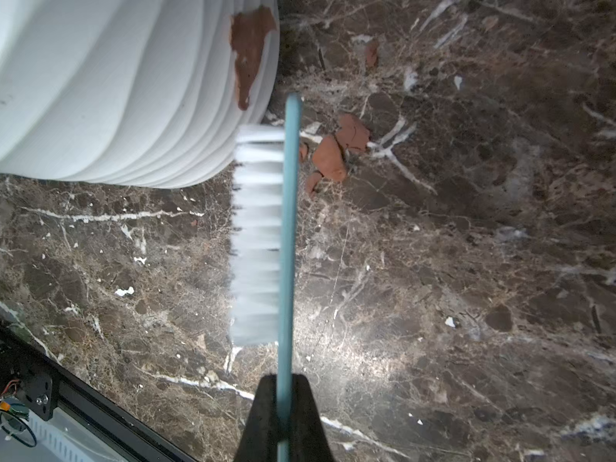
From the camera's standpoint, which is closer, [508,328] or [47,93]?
[47,93]

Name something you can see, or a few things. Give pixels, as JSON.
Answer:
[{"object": "scrub brush", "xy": [261, 240]}, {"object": "dried mud", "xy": [248, 44]}]

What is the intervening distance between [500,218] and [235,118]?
0.191 metres

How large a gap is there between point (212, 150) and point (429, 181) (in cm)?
15.8

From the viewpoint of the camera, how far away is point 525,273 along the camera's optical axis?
19.1 centimetres

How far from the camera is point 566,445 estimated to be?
190mm

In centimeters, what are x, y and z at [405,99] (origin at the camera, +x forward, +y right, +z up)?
(20.3, 7.1, 9.0)

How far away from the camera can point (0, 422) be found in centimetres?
35.0

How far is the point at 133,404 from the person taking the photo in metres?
0.283

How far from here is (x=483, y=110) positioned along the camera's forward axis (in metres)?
0.193

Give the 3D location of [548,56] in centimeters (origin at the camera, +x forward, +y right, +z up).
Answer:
(18.4, 15.0, 10.3)

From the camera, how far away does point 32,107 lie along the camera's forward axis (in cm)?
7.5

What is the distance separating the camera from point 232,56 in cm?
14.0

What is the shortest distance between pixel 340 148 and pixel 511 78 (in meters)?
0.114

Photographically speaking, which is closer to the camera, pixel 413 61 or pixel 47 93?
pixel 47 93

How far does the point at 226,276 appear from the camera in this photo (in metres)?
0.246

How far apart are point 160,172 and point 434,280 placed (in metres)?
0.206

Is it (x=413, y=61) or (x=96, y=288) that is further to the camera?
(x=96, y=288)
